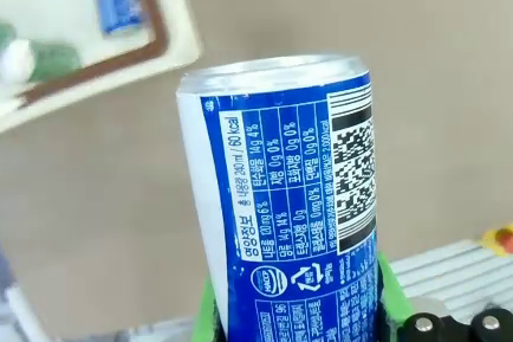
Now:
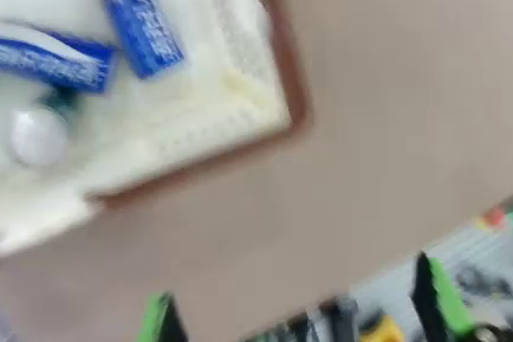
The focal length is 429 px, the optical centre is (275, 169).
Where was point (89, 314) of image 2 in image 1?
[68, 249]
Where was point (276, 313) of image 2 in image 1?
hidden
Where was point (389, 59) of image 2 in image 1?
[367, 43]
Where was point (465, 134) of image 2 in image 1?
[462, 132]
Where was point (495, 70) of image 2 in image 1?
[500, 67]
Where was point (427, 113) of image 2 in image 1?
[413, 102]
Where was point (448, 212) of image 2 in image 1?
[442, 219]
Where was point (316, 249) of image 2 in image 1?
hidden
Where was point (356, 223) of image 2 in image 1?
hidden
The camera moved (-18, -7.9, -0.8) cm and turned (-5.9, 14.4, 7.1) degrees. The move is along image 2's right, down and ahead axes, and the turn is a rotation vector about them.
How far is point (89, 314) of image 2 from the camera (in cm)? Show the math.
Match in image 1: (68, 249)
Lens distortion: too large to triangulate
Estimated depth ≈ 49.5 cm
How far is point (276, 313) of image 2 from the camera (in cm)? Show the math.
Match in image 1: hidden, so can't triangulate
Estimated depth ≈ 58.8 cm
